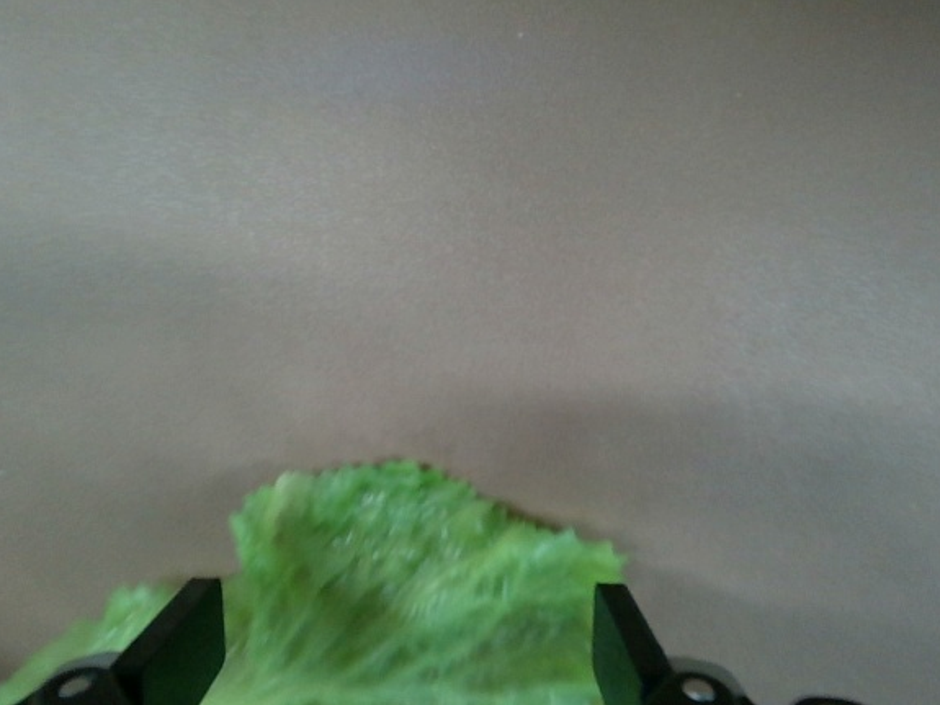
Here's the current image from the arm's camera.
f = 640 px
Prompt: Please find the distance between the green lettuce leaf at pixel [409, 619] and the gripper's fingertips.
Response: 0.5 centimeters

